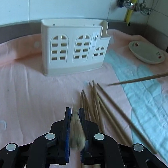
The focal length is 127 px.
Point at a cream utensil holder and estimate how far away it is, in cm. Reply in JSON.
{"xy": [74, 49], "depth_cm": 31.7}
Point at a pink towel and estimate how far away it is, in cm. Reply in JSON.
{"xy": [12, 90], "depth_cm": 28.6}
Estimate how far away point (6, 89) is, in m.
0.284
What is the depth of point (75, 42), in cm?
30.6
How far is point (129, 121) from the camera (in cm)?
25.9
